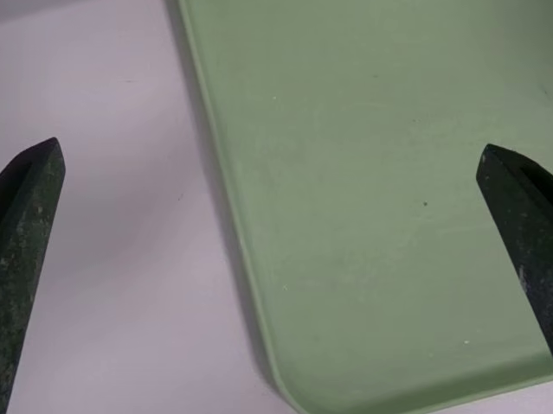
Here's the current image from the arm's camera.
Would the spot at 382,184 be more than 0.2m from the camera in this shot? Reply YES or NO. YES
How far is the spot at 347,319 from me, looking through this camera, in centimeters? 26.2cm
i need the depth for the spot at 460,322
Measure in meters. 0.266m
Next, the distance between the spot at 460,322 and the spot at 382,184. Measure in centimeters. 7.2cm
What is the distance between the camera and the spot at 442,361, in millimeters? 264mm
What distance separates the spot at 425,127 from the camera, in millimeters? 268mm
